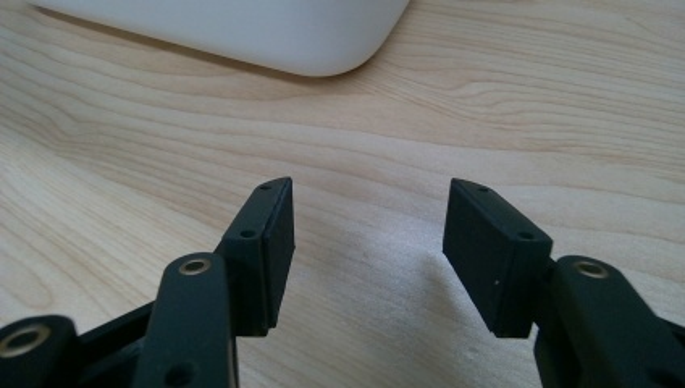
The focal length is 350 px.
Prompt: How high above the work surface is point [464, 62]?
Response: around 0 millimeters

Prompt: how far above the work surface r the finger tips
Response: around 15 millimeters

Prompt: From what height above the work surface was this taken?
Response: around 116 millimeters

